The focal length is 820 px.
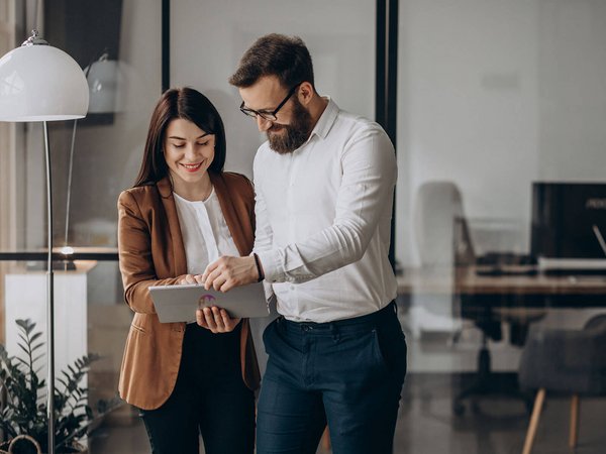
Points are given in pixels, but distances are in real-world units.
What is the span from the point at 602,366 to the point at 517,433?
19.0 inches

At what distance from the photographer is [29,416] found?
343 cm

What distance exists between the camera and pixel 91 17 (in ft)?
11.5

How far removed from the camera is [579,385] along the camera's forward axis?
3684 mm

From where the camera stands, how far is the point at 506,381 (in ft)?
11.9

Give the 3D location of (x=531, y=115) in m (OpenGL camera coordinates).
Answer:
(0.98, 0.48, -3.54)

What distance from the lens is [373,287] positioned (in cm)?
230

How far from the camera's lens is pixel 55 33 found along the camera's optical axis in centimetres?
352

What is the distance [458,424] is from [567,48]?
1710 millimetres

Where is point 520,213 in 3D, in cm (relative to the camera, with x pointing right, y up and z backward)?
(94, 6, -356)

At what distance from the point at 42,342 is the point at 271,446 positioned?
1604 mm

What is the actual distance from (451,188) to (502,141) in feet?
0.96

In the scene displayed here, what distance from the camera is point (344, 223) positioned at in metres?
2.10

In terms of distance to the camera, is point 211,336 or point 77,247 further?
point 77,247

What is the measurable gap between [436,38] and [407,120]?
0.37 metres

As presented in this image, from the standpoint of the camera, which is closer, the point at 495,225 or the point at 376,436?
the point at 376,436

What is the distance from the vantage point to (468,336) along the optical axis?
11.8 ft

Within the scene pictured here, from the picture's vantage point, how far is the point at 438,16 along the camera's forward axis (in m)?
3.49

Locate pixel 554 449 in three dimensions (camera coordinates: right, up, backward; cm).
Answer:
(113, -100, -369)

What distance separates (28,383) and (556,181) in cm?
244

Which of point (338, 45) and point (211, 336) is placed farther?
point (338, 45)
